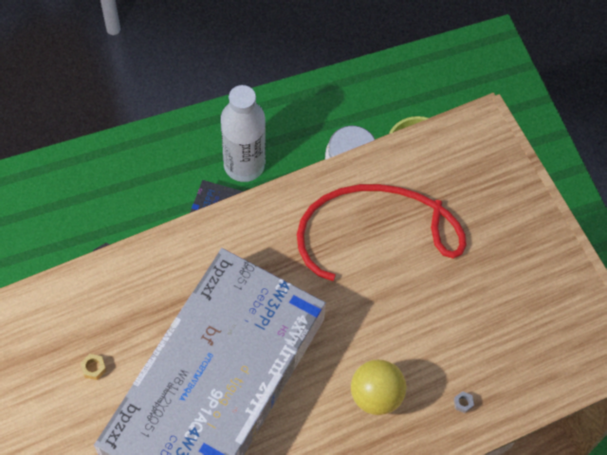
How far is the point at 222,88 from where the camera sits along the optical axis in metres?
2.50

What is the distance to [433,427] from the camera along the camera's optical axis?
0.90 meters

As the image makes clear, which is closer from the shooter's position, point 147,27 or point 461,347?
point 461,347

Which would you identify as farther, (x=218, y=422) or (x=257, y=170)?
(x=257, y=170)

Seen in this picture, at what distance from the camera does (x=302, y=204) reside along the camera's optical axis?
3.184ft

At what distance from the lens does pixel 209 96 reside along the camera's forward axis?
8.174 ft

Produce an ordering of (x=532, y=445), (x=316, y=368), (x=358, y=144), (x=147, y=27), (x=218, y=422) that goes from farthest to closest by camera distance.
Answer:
1. (x=147, y=27)
2. (x=358, y=144)
3. (x=532, y=445)
4. (x=316, y=368)
5. (x=218, y=422)

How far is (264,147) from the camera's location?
150.9 cm

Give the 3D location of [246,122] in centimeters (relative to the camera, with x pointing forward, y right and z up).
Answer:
(143.3, -6.7, 12.2)

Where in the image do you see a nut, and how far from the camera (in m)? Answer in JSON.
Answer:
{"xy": [459, 406], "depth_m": 0.898}

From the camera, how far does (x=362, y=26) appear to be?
2.57m

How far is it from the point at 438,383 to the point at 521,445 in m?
0.28

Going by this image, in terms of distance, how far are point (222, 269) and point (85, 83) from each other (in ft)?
5.47

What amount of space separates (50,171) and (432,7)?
1.27 m

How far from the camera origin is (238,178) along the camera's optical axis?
5.067 ft

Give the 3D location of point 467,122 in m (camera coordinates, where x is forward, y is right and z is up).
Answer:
(1.006, 0.133, 0.085)

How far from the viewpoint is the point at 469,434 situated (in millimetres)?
896

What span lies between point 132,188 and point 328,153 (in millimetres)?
273
